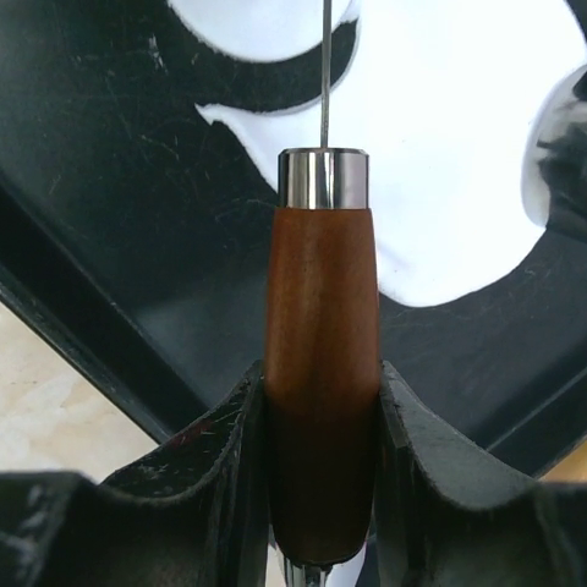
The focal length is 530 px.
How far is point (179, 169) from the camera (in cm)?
16.0
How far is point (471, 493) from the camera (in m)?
0.062
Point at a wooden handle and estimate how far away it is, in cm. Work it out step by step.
Pixel: (323, 299)
Endpoints: (265, 385), (378, 387)
Size in the image = sqrt((378 - 265)^2 + (387 - 385)^2) = 113 px
True size: about 2.4 cm
Distance = focal length * true size / size in the image = 530 * 2.4 / 113 = 11.3 cm
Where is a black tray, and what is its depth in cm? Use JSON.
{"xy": [6, 113], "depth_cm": 13.5}
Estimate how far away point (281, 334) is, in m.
0.112
